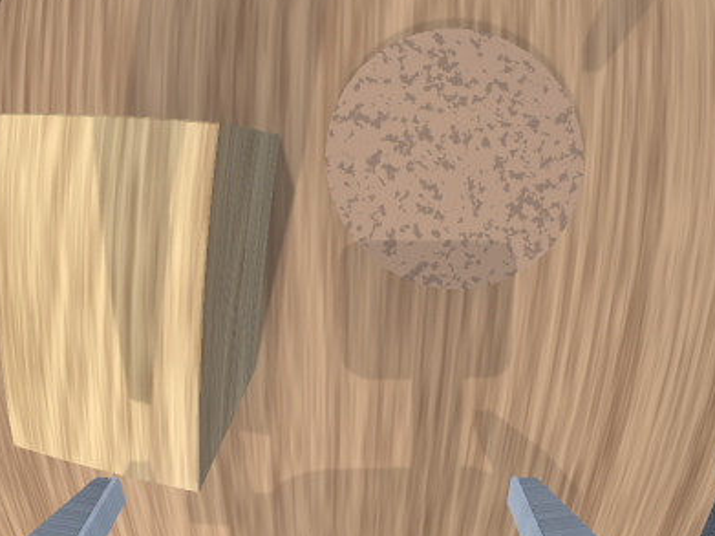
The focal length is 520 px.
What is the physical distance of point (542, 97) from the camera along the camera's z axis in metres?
0.162

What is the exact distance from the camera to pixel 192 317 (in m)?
0.104

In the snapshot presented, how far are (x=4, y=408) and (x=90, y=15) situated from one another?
0.571ft

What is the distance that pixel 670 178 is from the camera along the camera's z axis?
17.1 cm

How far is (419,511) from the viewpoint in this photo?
7.98 inches

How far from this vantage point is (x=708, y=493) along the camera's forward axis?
203 millimetres

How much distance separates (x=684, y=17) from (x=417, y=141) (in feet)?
0.393

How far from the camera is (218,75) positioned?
0.165 meters

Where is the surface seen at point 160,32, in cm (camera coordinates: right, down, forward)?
(-6.9, -8.4, 16.2)

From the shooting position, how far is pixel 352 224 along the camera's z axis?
0.565 ft

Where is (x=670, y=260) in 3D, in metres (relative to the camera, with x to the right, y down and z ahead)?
(0.122, -0.004, 0.178)

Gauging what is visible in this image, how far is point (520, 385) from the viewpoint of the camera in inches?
7.45
